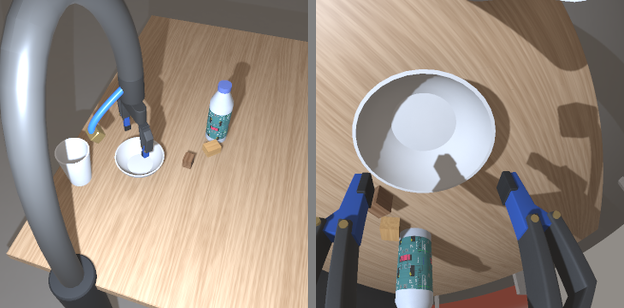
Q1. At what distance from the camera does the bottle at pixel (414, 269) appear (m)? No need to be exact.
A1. approximately 0.22 m

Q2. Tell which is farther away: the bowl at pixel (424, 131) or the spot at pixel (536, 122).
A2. the spot at pixel (536, 122)

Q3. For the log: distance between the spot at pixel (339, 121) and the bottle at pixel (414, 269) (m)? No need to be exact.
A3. approximately 0.21 m

